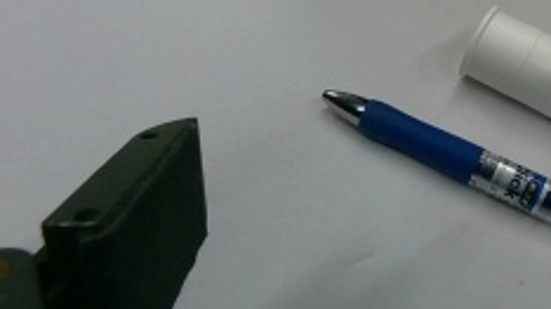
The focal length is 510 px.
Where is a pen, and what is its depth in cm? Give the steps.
Pixel: (472, 163)
Opposite edges: (442, 171), (458, 136)
Span in pixels = sqrt((458 - 442)^2 + (171 - 136)^2) = 38 px
Physical span: about 1.1 cm
Distance = focal length * physical span / span in pixels = 510 * 1.1 / 38 = 14.8 cm
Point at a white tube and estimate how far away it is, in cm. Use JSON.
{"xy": [540, 69], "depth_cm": 16.1}
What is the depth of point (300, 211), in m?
0.147
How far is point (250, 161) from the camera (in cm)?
15.8
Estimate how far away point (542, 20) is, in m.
0.206
